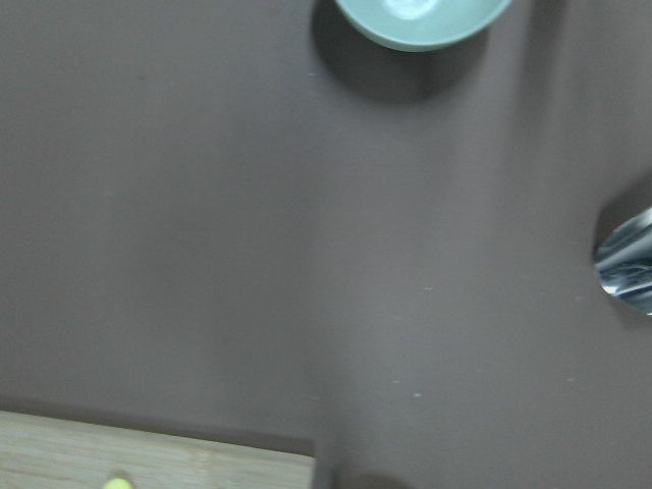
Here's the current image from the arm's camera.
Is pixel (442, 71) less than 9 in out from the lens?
no

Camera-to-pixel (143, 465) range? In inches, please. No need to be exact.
roughly 14 in

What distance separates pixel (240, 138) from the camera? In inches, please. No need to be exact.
roughly 14 in

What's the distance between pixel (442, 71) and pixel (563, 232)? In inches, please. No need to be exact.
roughly 6 in

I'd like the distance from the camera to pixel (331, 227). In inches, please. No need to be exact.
roughly 14 in

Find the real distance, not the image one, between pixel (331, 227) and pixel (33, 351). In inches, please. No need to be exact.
roughly 10 in

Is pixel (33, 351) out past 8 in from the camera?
yes

